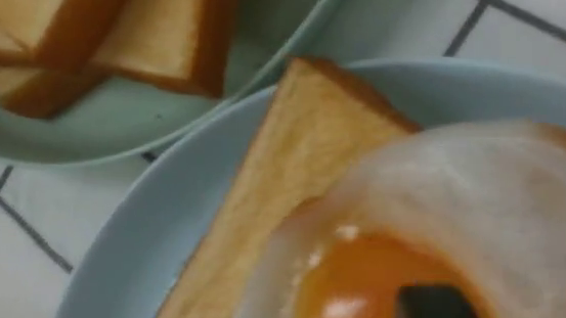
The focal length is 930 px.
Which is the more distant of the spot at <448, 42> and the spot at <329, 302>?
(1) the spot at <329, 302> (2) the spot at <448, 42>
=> 2
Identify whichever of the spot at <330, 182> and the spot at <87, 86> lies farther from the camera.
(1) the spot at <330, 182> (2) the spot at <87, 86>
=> 2
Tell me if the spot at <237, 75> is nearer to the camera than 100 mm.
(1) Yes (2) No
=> 2
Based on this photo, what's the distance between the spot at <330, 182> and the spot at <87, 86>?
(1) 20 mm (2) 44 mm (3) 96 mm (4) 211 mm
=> 3
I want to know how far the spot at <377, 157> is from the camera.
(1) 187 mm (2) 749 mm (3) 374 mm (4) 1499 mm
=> 1
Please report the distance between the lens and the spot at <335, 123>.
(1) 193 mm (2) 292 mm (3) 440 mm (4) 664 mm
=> 1
